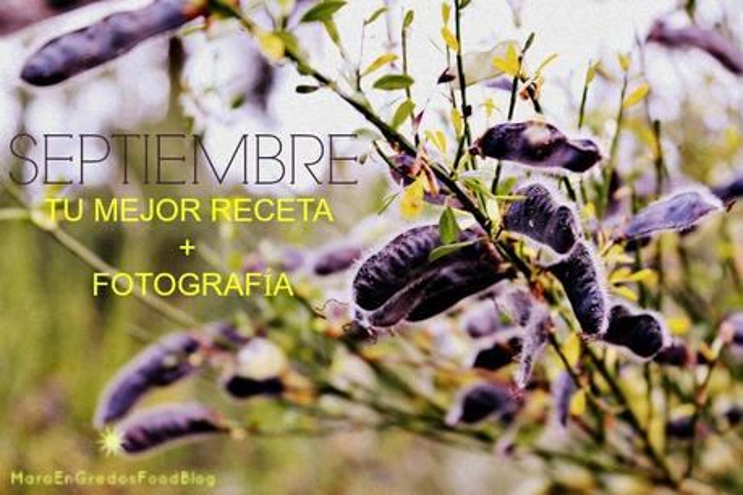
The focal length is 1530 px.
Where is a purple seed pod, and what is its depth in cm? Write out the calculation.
Position in the image: (421, 277)
Endpoints: (355, 298), (496, 254)
Size in the image = √((496 - 355)² + (298 - 254)²) = 148 px
Real size ≈ 3.7 cm
Distance from the camera = focal length × real size / size in the image = 1530 × 3.7 / 148 = 38.2 cm
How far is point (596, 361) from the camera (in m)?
0.441
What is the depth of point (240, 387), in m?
0.528
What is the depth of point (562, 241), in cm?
37.3
